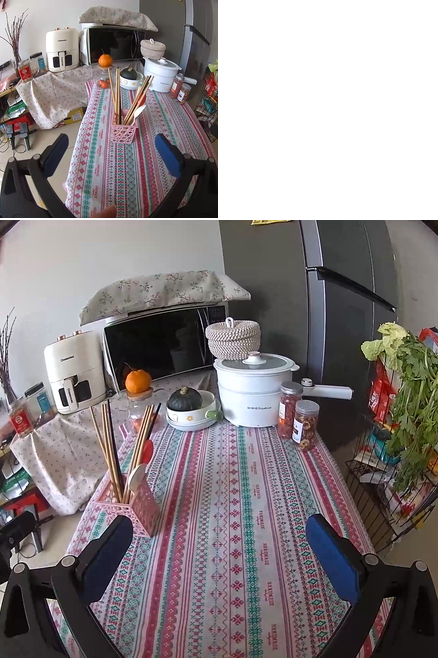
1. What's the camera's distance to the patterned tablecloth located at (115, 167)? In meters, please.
Close to 0.275 m.
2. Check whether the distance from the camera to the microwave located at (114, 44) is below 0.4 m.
No
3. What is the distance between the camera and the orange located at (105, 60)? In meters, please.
Estimated at 0.515 m.
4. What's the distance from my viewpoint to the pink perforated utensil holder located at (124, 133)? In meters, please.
It's roughly 0.305 m from the lens.
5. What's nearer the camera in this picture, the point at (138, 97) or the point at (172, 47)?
That's the point at (138, 97).
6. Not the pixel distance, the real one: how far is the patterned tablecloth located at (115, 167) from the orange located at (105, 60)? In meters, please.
0.503 m or so.
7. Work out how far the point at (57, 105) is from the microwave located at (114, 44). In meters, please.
That's roughly 0.577 m.
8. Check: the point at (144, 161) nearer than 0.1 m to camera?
No
